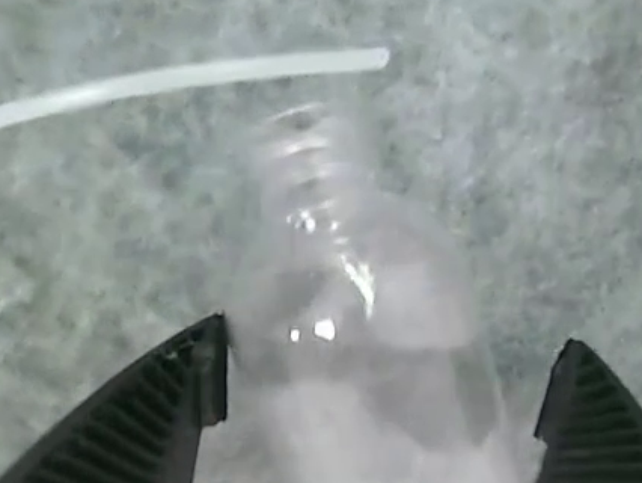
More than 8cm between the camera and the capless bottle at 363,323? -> Yes
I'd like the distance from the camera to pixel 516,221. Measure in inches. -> Roughly 5.4in from the viewpoint.
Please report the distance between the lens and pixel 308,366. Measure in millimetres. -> 144mm, roughly.
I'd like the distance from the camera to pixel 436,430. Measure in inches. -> It's 5.9in away.
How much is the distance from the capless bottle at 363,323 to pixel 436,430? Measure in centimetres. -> Around 3.0cm, point to point.
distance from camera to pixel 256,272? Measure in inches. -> Looks like 5.3in.
